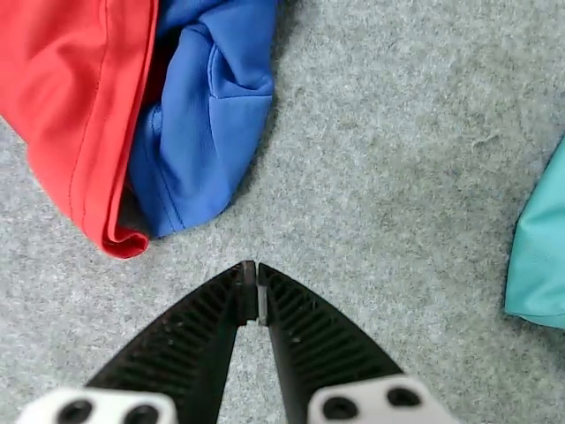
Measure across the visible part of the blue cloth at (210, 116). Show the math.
Actual span ≈ 5.8 cm
Edges: (150, 105), (262, 127)
Apparent span = √((262 − 150)² + (127 − 105)²) = 114 px
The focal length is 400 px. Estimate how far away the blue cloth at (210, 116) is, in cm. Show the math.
Depth = focal length × actual span ÷ apparent span = 400 × 5.8 ÷ 114 = 20.4 cm
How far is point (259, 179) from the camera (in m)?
0.23
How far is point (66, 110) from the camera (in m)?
0.18
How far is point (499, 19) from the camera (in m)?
0.22
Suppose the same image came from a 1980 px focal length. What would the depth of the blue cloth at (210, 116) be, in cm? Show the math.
Depth = focal length × actual span ÷ apparent span = 1980 × 5.8 ÷ 114 = 100.7 cm
